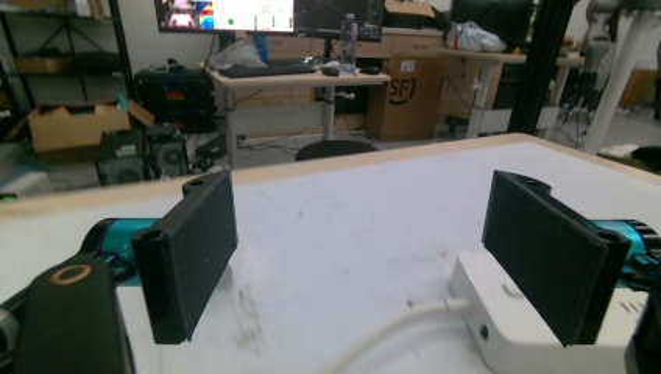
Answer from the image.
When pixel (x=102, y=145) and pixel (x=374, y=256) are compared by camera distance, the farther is pixel (x=102, y=145).
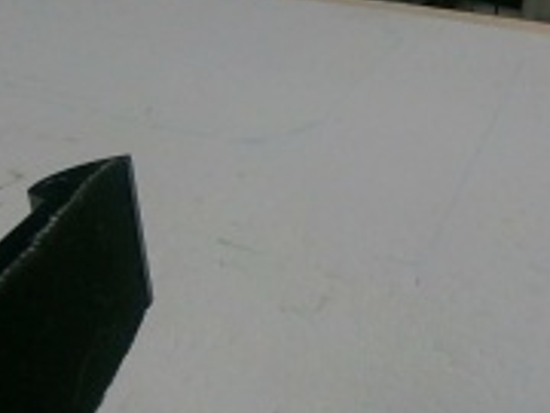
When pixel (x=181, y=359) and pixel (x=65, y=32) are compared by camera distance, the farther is pixel (x=65, y=32).
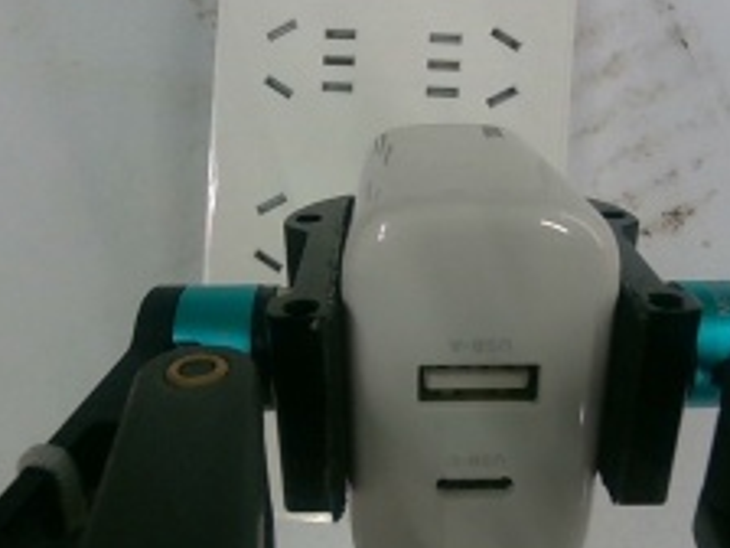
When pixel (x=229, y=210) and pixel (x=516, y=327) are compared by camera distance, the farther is pixel (x=229, y=210).
